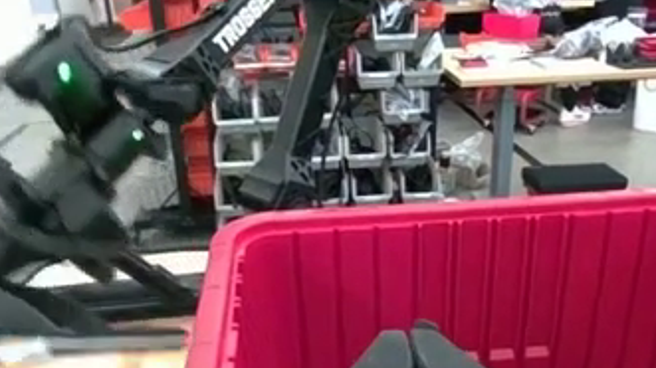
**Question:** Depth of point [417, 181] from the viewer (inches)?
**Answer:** 104.5 in

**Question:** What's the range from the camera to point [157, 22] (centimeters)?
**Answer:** 266.3 cm

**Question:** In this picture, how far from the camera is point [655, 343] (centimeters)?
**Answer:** 54.3 cm

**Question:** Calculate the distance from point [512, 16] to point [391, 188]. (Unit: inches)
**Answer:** 36.5 in

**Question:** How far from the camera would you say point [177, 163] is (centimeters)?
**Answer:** 296.3 cm

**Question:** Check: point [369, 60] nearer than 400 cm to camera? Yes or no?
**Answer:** yes

